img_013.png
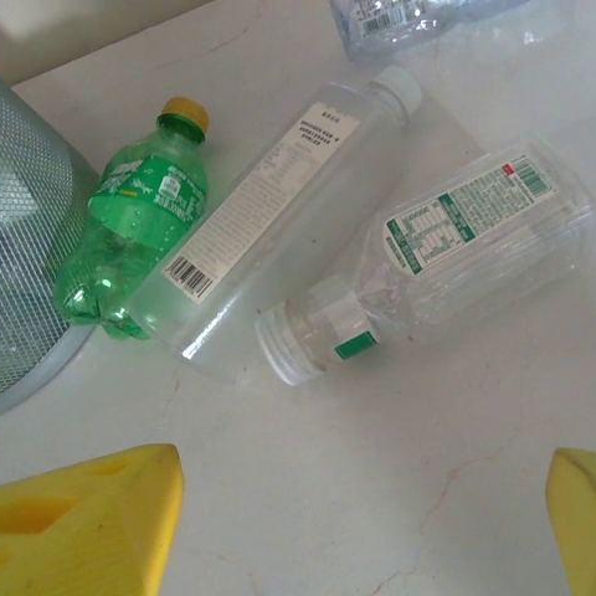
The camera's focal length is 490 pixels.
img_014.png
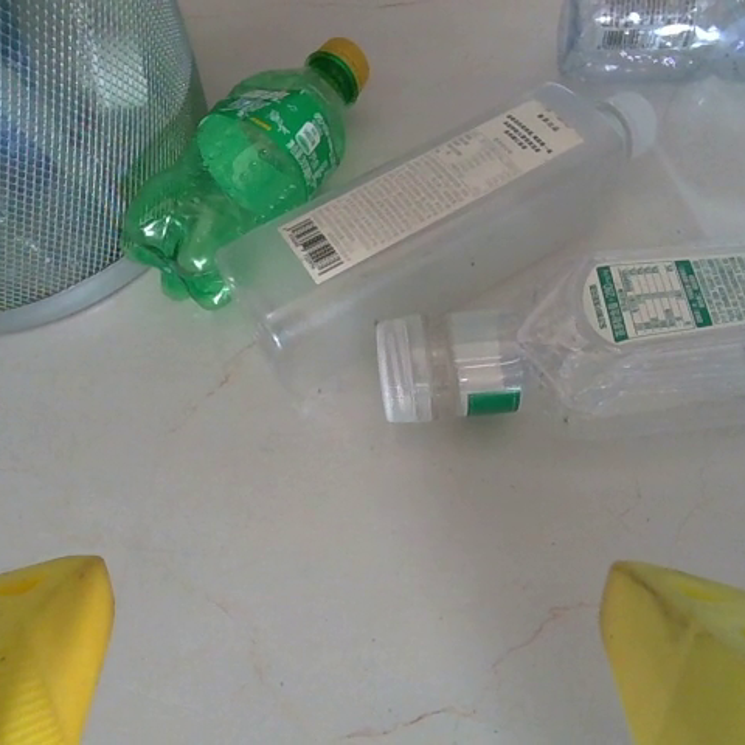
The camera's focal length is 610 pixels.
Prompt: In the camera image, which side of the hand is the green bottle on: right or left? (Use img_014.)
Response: left

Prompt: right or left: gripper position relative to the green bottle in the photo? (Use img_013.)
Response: right

